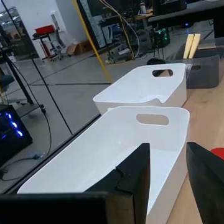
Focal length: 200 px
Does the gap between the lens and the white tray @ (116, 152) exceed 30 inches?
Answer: no
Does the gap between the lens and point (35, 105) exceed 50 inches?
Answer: yes
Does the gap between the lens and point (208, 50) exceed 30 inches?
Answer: no
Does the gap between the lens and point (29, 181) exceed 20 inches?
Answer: no
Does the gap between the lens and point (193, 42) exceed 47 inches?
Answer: no
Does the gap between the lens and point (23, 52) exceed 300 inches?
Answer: no
